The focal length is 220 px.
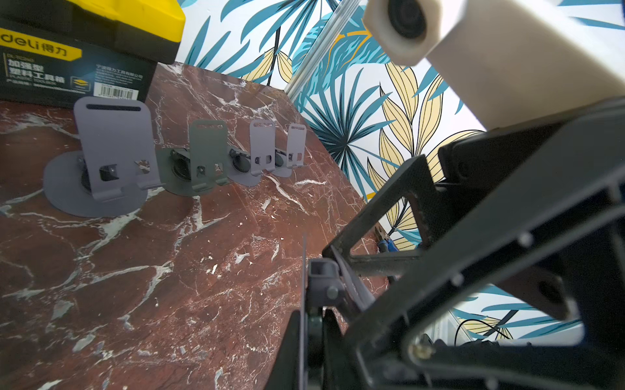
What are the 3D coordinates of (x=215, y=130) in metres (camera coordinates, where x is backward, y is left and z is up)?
(-0.289, 0.126, 0.079)

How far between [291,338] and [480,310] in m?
0.765

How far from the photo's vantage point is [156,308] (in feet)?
0.714

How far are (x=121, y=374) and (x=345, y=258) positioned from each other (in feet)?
0.700

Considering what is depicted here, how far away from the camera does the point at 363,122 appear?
26.80 inches

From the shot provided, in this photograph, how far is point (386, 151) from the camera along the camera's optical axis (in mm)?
659

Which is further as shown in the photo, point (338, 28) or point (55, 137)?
point (338, 28)

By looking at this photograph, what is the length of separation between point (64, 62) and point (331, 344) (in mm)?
347

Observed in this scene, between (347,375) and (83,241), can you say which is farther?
(83,241)

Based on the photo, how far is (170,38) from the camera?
0.802 feet

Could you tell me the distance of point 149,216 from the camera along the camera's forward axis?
259mm

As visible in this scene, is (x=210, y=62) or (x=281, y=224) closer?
(x=281, y=224)

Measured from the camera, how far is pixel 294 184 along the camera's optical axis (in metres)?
0.486

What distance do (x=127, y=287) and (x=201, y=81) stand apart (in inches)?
16.05

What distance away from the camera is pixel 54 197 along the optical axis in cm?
21.2

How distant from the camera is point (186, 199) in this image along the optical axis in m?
0.301

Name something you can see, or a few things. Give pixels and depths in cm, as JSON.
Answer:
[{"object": "small hinge", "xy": [324, 282], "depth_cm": 8.1}]

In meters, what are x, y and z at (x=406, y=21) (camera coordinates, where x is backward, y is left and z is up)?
(-0.083, -0.036, 0.062)
